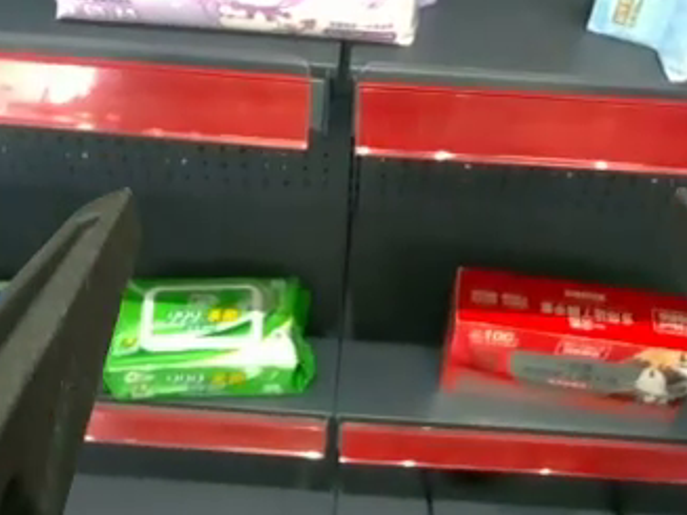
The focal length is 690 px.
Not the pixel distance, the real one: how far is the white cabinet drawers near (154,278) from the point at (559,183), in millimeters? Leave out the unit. Not in view
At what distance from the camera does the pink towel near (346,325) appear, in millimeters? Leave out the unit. Not found
is there a red box here Yes
